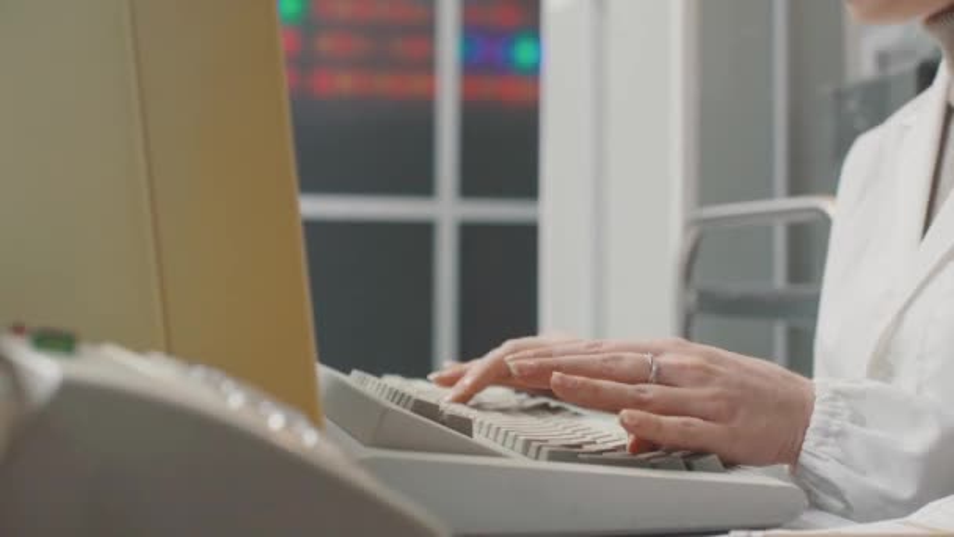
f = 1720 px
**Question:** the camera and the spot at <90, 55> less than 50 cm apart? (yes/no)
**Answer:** No.

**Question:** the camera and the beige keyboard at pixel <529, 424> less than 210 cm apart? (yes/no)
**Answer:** Yes.

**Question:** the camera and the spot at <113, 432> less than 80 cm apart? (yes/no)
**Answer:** Yes.

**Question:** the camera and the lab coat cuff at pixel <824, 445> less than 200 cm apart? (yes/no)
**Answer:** Yes.

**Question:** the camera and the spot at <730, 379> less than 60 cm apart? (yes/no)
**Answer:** No.

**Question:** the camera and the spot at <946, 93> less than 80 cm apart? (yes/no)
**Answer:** No.

